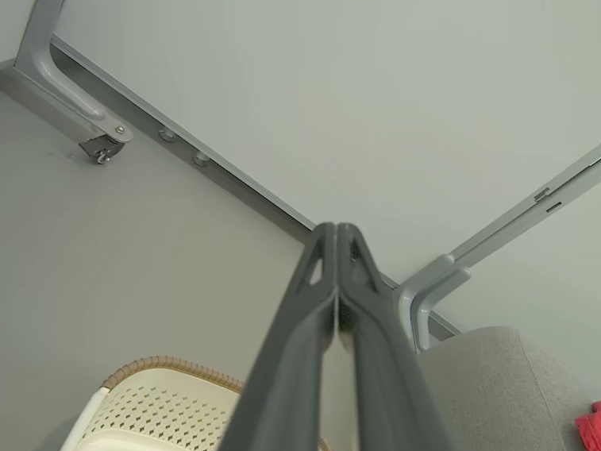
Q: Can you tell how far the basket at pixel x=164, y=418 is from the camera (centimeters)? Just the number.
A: 46.7
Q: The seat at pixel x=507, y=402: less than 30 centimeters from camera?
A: no
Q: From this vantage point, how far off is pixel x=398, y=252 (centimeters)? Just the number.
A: 92.1
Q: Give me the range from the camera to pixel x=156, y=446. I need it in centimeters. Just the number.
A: 48.4
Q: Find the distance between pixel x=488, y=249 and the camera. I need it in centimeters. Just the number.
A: 88.3
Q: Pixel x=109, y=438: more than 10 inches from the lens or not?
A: yes
